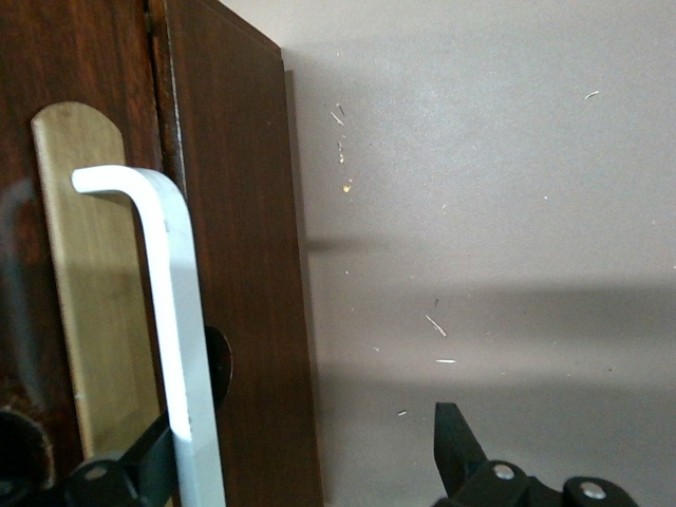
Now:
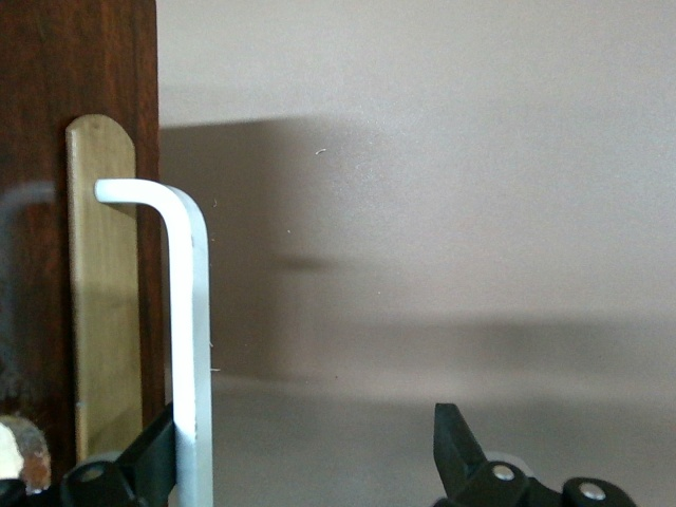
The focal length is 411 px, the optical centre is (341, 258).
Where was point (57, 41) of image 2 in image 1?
moved
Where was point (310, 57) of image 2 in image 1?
out of view
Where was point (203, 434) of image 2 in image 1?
moved
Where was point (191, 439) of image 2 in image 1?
moved
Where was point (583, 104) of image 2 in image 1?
out of view
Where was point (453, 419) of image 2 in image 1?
on the gripper
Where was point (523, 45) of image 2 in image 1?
out of view
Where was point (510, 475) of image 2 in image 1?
on the gripper
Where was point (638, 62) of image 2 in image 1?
out of view
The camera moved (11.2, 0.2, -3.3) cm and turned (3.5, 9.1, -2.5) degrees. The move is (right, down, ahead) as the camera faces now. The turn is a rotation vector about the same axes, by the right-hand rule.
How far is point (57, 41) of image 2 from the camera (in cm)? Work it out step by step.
Match in image 1: it moved, so can't triangulate
Depth ≈ 12.8 cm
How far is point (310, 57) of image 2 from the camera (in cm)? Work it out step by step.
Match in image 1: out of view, so can't triangulate
Depth ≈ 25.9 cm
